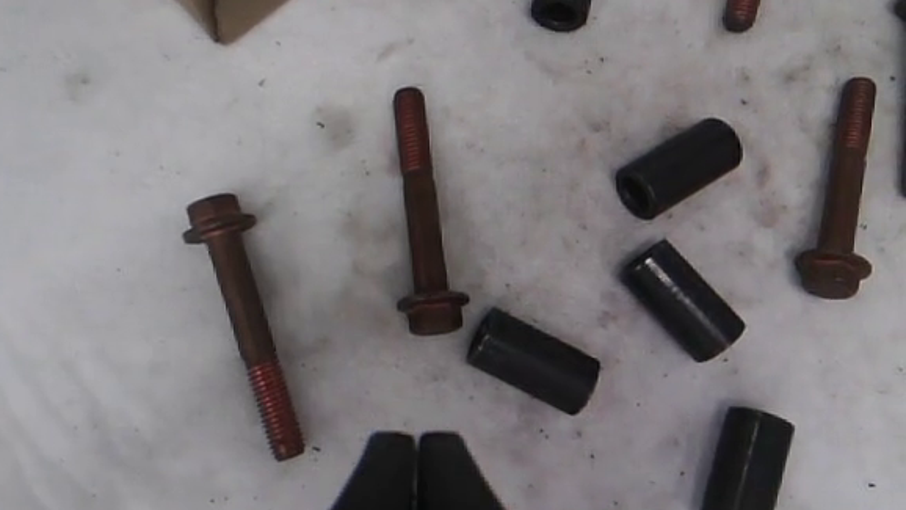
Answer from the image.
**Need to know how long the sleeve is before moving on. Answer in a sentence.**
The real-world length of the sleeve comes to approximately 3.6 cm.

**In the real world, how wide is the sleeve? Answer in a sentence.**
For the sleeve, the width is 1.7 cm.

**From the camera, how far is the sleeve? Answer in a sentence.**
The camera is separated from the sleeve by 21.2 cm.

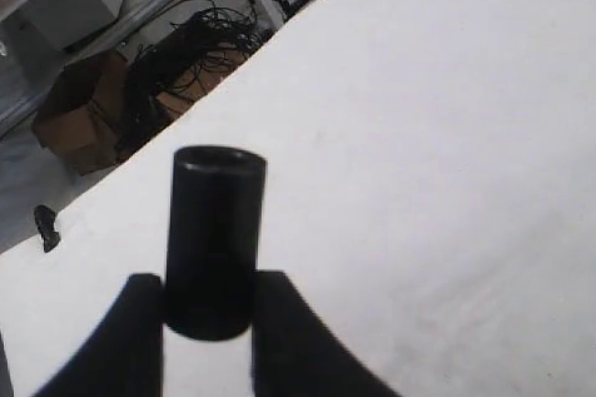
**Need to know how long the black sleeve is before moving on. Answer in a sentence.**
The real-world length of the black sleeve comes to approximately 3.6 cm.

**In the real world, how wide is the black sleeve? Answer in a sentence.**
For the black sleeve, the width is 1.6 cm.

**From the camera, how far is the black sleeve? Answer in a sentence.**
The camera is separated from the black sleeve by 10.8 cm.

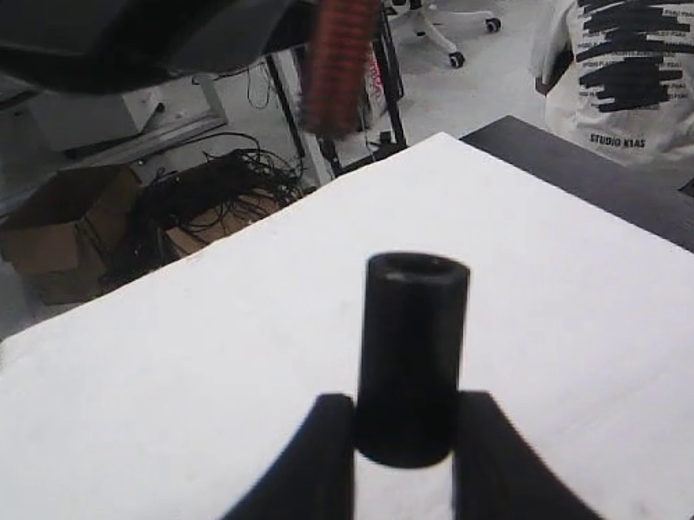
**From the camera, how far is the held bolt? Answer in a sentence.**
The camera is separated from the held bolt by 11.1 cm.

